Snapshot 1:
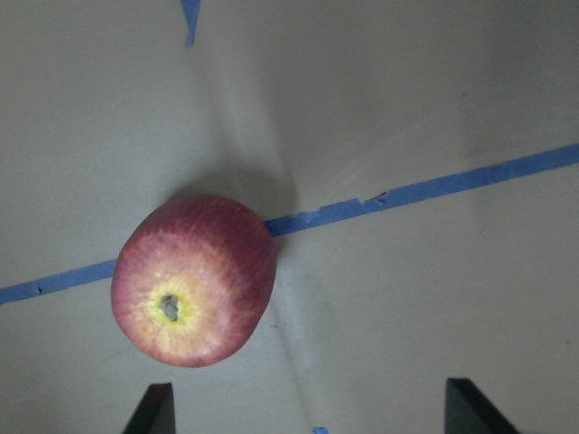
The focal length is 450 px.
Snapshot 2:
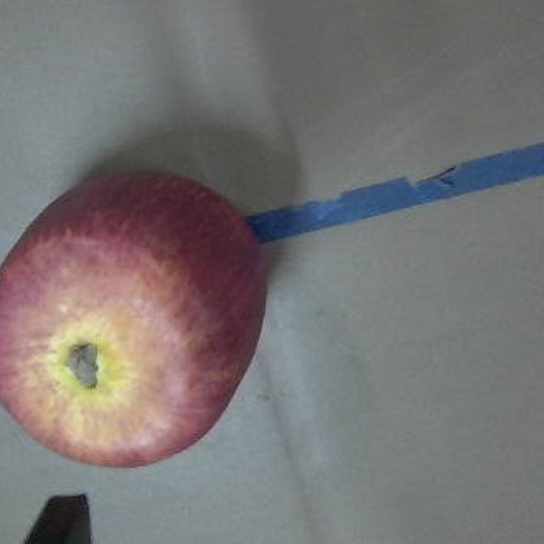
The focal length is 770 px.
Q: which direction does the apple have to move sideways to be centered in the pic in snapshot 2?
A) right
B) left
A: A)
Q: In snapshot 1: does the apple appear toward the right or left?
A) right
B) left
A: B)
